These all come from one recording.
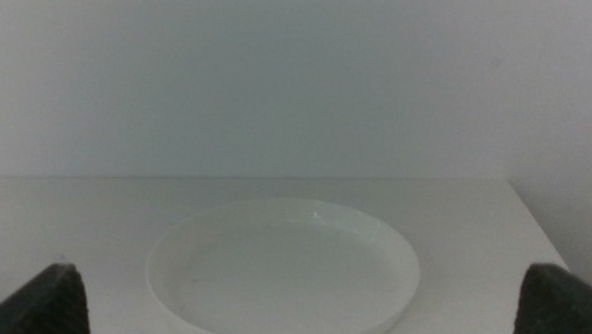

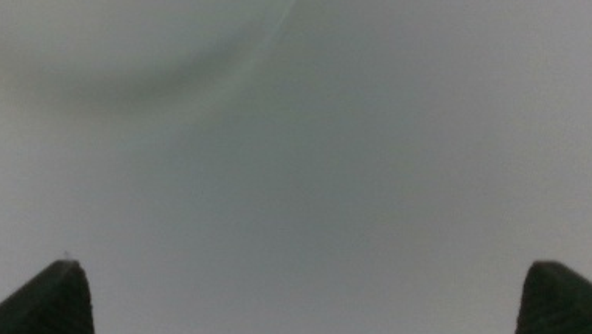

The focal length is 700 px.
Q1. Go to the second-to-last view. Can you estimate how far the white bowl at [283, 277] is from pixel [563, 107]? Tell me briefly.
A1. 0.312 m

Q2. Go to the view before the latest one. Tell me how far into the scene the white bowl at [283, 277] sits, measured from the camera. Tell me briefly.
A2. About 0.504 m from the camera.

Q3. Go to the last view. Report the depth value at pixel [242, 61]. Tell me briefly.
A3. 0.280 m from the camera.

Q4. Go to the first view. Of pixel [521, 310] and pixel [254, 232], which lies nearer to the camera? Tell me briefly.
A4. The nearer one is pixel [521, 310].

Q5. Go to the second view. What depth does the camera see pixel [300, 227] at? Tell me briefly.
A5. Looks like 0.281 m.

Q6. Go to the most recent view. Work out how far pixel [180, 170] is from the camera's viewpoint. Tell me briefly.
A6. Depth: 0.285 m.

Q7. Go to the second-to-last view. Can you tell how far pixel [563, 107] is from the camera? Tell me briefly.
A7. The camera is 0.643 m from pixel [563, 107].

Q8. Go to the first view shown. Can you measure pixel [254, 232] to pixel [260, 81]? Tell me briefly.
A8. approx 0.142 m

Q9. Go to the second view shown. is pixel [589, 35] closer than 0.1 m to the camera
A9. No

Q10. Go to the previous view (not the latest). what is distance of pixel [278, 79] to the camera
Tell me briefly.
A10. 0.624 m or so.

